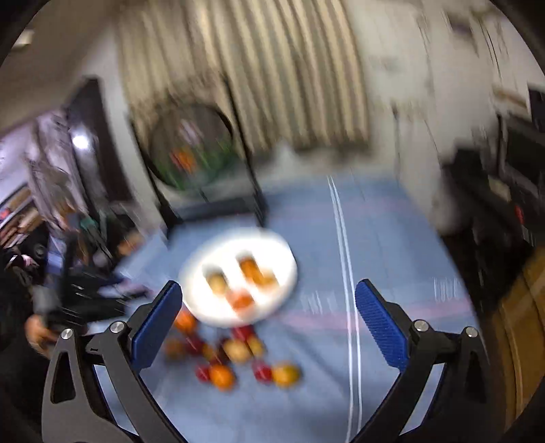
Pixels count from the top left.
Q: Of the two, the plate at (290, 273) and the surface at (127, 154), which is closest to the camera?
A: plate at (290, 273)
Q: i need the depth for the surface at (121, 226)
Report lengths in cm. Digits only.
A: 145.5
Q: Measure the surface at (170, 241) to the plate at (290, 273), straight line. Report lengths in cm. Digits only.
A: 44.4
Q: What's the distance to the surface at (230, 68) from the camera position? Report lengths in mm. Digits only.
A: 833
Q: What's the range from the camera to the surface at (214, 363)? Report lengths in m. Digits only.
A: 0.263
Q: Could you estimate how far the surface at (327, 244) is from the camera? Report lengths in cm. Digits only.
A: 45.8
